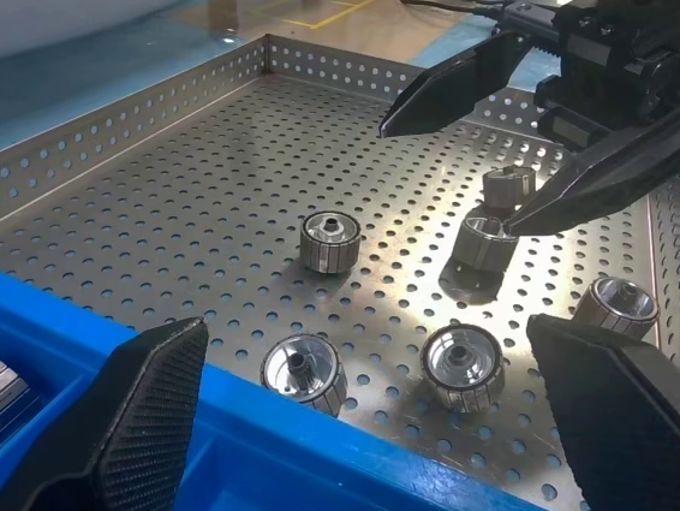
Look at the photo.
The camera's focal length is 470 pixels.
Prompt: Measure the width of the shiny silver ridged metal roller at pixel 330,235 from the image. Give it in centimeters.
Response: 3.4

